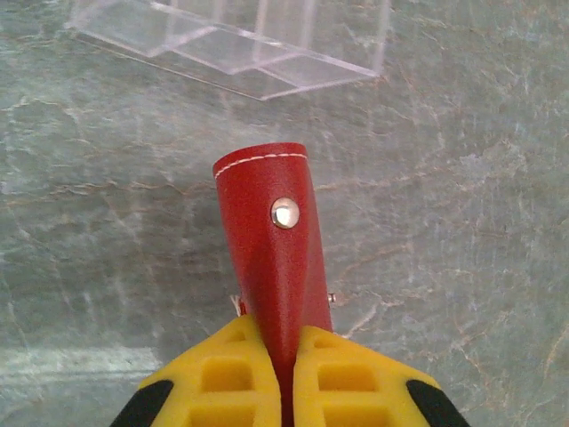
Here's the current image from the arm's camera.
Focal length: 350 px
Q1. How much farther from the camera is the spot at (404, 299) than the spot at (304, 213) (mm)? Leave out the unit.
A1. 166

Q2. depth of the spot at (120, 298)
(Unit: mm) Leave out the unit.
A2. 159

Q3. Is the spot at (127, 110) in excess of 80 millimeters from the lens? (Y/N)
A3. Y

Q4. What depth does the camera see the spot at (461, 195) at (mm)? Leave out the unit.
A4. 277

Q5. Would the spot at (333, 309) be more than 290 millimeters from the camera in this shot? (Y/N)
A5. N

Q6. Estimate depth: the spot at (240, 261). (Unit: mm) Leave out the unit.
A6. 84

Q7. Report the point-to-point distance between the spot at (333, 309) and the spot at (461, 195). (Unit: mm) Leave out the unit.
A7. 145

